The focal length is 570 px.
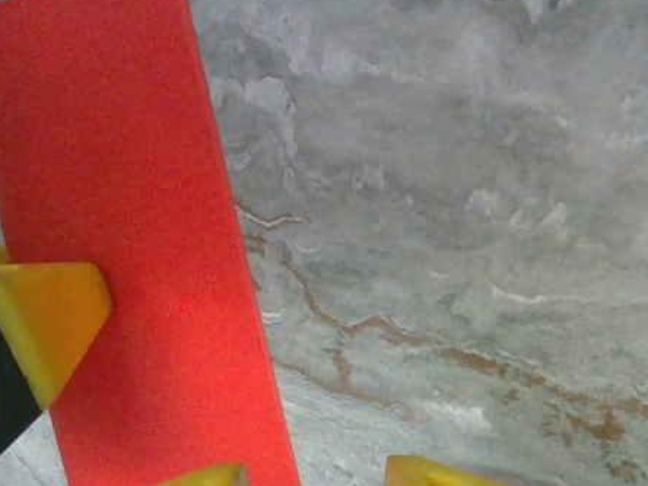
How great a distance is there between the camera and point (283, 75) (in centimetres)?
11.5

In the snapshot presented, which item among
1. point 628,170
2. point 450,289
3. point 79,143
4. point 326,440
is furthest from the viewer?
point 79,143

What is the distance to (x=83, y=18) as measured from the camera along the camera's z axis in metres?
0.153

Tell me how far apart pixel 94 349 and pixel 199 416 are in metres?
0.048

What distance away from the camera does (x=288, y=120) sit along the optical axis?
0.116 meters

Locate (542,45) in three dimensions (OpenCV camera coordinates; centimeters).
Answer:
(3.1, -2.8, 8.3)

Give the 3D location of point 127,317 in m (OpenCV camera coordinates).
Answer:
(-0.058, 0.022, 0.165)

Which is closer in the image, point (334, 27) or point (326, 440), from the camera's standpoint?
point (334, 27)

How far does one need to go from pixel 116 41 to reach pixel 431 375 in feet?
0.371

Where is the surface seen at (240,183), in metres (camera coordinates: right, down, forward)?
(-0.019, -0.013, 0.129)

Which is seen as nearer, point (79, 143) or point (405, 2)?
point (405, 2)

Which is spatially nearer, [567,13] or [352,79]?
[567,13]

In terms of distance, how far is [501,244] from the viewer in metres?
0.092

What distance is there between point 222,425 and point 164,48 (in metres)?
0.096

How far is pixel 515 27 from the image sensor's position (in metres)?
0.085

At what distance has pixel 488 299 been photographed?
9.6cm

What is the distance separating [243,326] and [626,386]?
0.274 feet

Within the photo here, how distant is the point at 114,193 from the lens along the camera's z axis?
0.517ft

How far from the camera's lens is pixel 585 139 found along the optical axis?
0.081m

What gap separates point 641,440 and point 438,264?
1.61 inches

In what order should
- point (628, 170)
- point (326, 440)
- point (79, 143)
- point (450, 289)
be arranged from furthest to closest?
point (79, 143)
point (326, 440)
point (450, 289)
point (628, 170)

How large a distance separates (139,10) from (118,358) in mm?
99

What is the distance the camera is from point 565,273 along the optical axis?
87 millimetres
